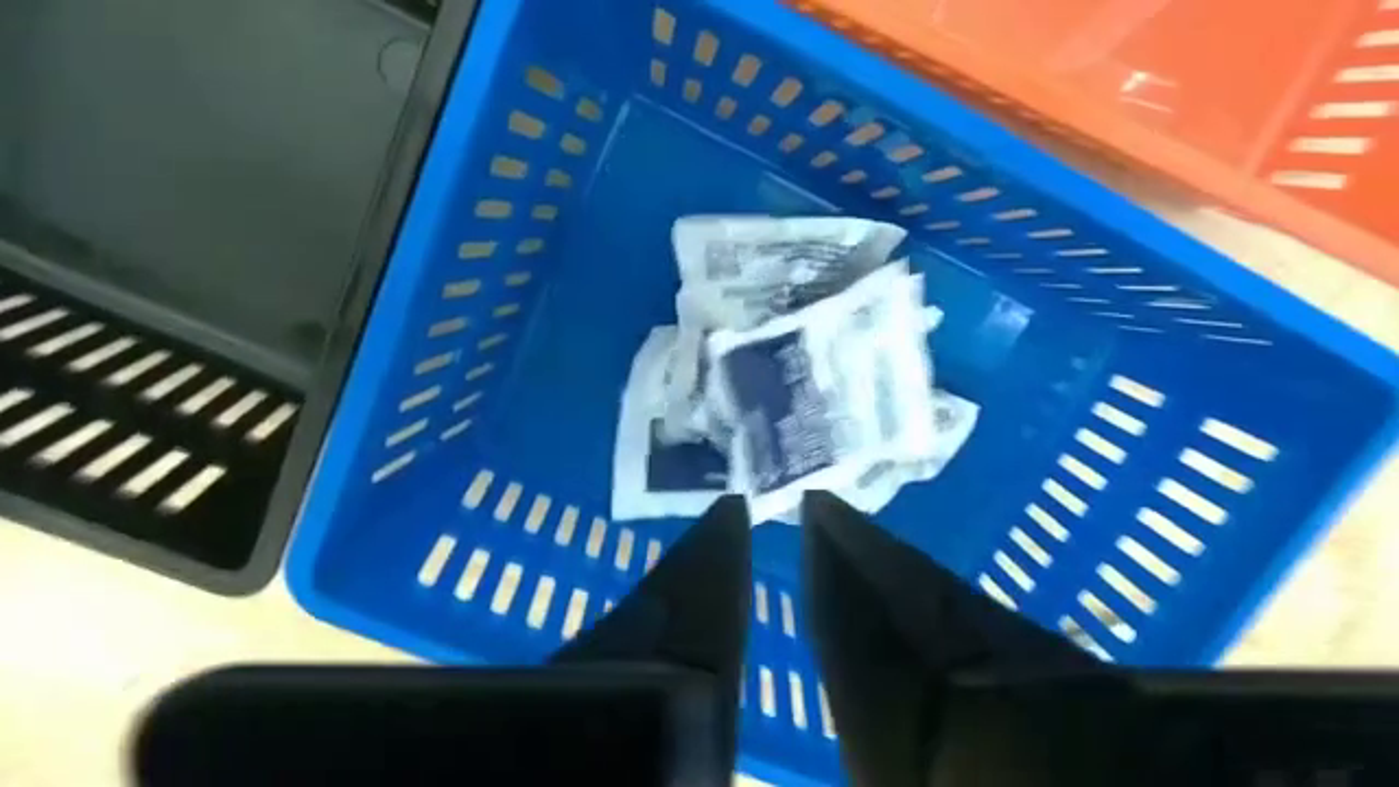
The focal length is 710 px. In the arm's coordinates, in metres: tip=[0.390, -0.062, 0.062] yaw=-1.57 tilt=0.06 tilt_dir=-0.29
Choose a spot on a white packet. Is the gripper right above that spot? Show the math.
White packet: at (667, 477)
Going straight down, the gripper lands at: (752, 430)
Offset right in the image ≈ -0.018 m
Offset up in the image ≈ -0.015 m
Image right, in the arm's axes = (cos(yaw), sin(yaw)) = (cos(-1.57), sin(-1.57)) = (0.001, -1.000)
Image up, in the arm's axes = (-sin(yaw), cos(yaw)) = (1.000, 0.001)
Move = offset right × image right + offset up × image up = -0.018 × (0.001, -1.000) + (-0.015) × (1.000, 0.001) = (-0.015, 0.018) m
New position = tip + move = (0.390, -0.062) + (-0.015, 0.018) = (0.375, -0.044) m
Distance to move = √((-0.015)² + 0.018²) = 0.023 m
Lined up (within 0.02 m)? 0.023 ≥ 0.02, so no
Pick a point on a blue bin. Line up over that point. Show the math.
Blue bin: at (1188, 427)
Going straight down, the gripper lands at: (752, 430)
Offset right in the image ≈ 0.086 m
Offset up in the image ≈ 0.003 m
Image right, in the arm's axes = (cos(yaw), sin(yaw)) = (cos(-1.57), sin(-1.57)) = (0.001, -1.000)
Image up, in the arm's axes = (-sin(yaw), cos(yaw)) = (1.000, 0.001)
Move = offset right × image right + offset up × image up = 0.086 × (0.001, -1.000) + 0.003 × (1.000, 0.001) = (0.003, -0.086) m
New position = tip + move = (0.390, -0.062) + (0.003, -0.086) = (0.393, -0.148) m
Distance to move = √(0.003² + (-0.086)²) = 0.086 m
Already lined up (within 0.02 m)? 0.086 ≥ 0.02, so no
